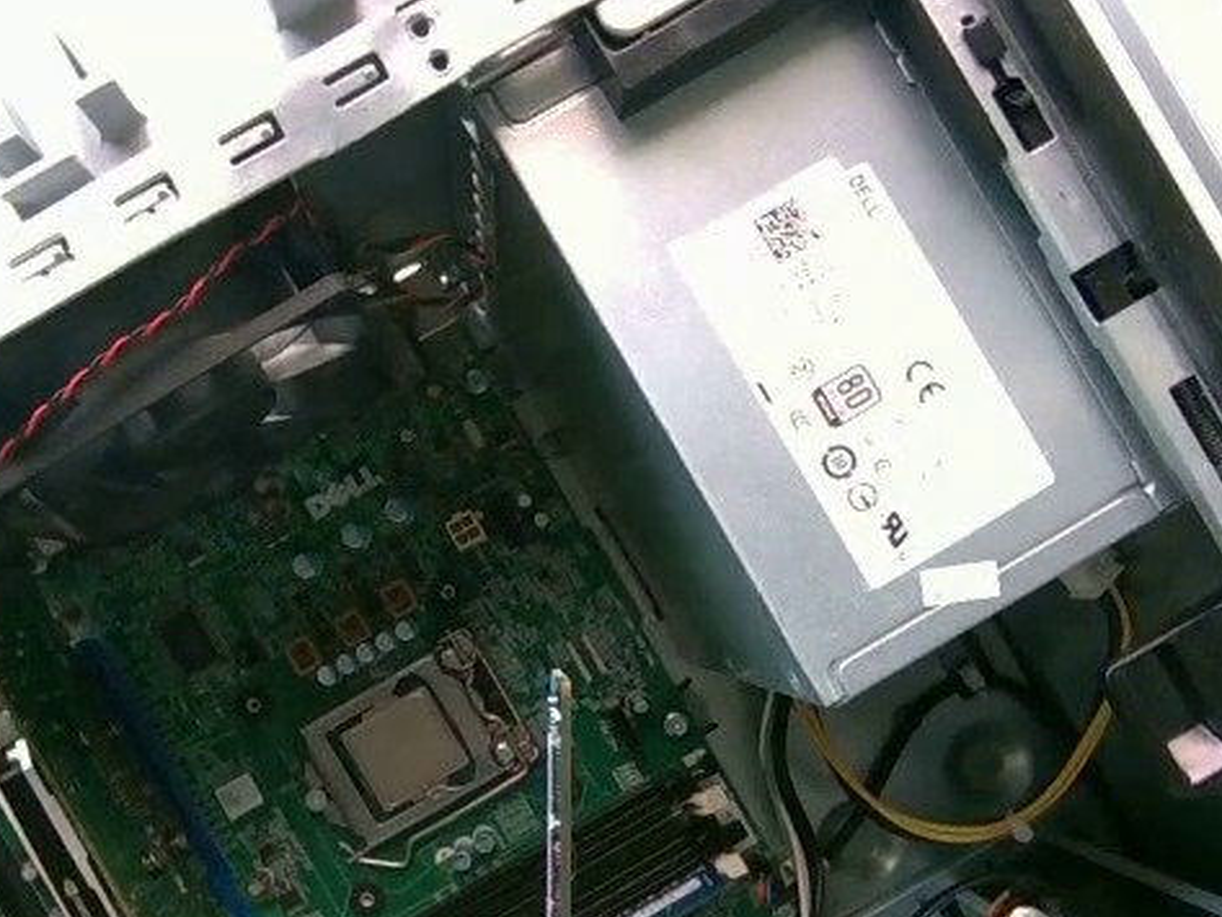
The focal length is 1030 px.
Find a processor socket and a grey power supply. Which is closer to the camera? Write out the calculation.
Processor socket: at (414, 755), depth ~ 33.6 cm
Grey power supply: at (812, 362), depth ~ 20.0 cm
Compare the depths: 20.0 < 33.6
Answer: grey power supply
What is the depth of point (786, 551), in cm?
20.0
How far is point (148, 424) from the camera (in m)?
0.225
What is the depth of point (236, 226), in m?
0.195
